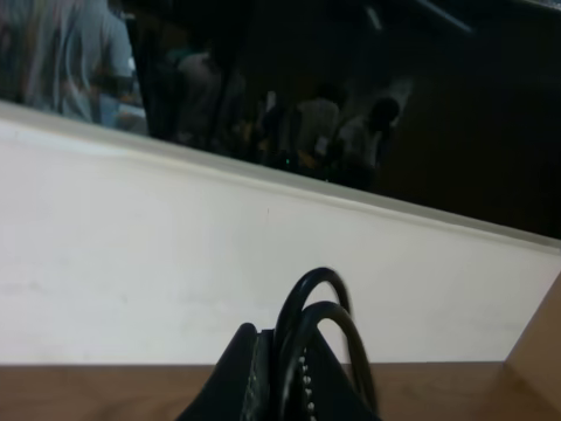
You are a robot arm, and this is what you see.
Prompt: What depth does the camera see the surface at (125, 39) at? In centimeters, please.
Response: ~53.7 centimetres.

Prompt: Need to know how much deeper the surface at (333, 193) is than the surface at (30, 111). In centimeters, please.
Response: ~18.3 centimetres.

Prompt: I want the depth gap: how far behind the surface at (326, 146) is the surface at (486, 282)? In centimeters, please.
Response: ~19.8 centimetres.

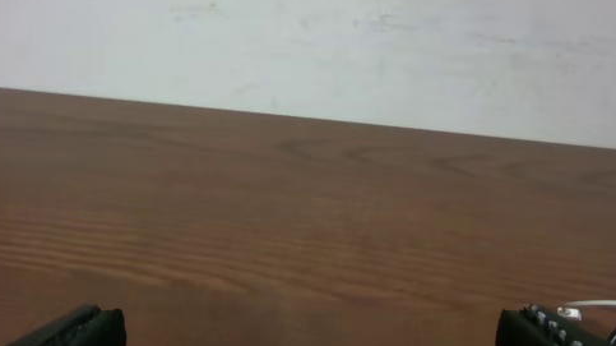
Prompt: What depth does the camera see the surface at (283, 253) at? In centimeters, please.
Response: ~36.1 centimetres.

Prompt: I want the depth gap: how far behind the surface at (228, 248) is the surface at (459, 174)? In centimeters, please.
Response: ~14.9 centimetres.

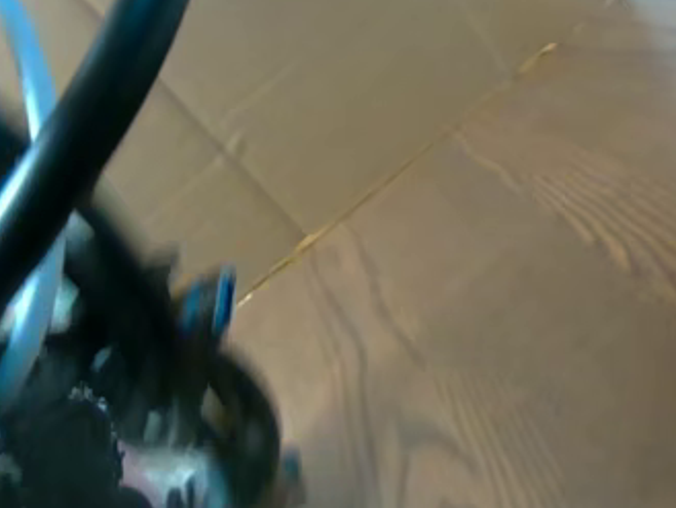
Prompt: What depth does the camera see the surface at (151, 223) at? In centimeters, please.
Response: ~98.2 centimetres.

